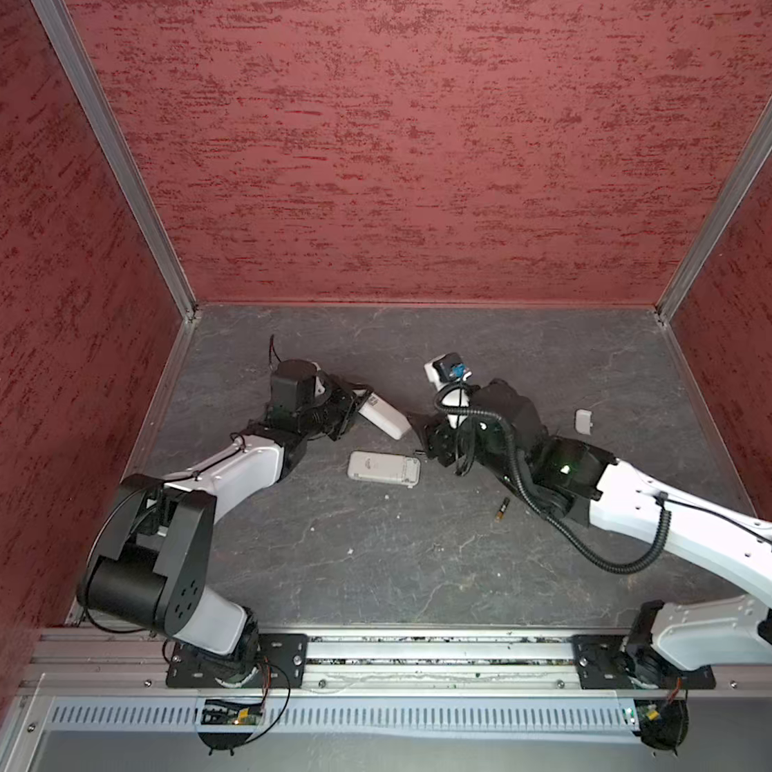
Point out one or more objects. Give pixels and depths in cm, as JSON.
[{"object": "aluminium front rail frame", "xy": [68, 663], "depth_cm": 76.5}, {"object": "perforated cable duct", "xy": [59, 710], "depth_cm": 71.4}]
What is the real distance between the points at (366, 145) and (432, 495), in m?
0.669
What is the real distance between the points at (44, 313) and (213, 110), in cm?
44.7
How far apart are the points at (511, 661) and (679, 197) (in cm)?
94.0
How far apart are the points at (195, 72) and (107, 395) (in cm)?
60.2
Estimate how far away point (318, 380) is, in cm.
74.7
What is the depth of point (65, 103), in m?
0.833
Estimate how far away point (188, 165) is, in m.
0.988
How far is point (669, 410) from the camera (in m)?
1.056
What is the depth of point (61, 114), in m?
0.822
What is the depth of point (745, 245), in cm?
100.7
